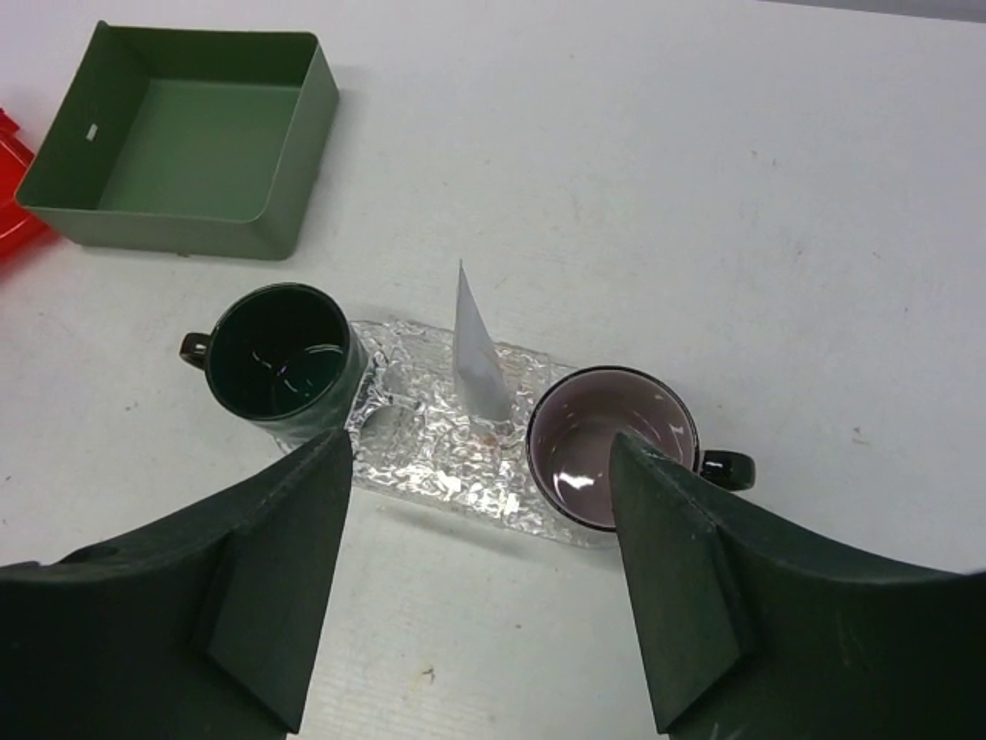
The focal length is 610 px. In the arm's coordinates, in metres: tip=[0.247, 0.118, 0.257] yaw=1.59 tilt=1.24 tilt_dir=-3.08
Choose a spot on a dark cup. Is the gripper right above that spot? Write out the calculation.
Dark cup: pixel (282, 358)
Spot straight below the gripper: (529, 543)
Gap right in the image ≈ -0.171 m
Gap up in the image ≈ 0.125 m
Image right, in the arm's axes = (cos(yaw), sin(yaw)) = (cos(1.59), sin(1.59)) = (-0.019, 1.000)
Image up, in the arm's axes = (-sin(yaw), cos(yaw)) = (-1.000, -0.019)
Move = gap right · image right + gap up · image up = -0.171 · (-0.019, 1.000) + 0.125 · (-1.000, -0.019) = (-0.122, -0.173) m
Target = tip + move = (0.247, 0.118) + (-0.122, -0.173) = (0.125, -0.055) m
Distance to move = √((-0.122)² + (-0.173)²) = 0.212 m
Lined up (within 0.02 m)? 0.212 ≥ 0.02, so no
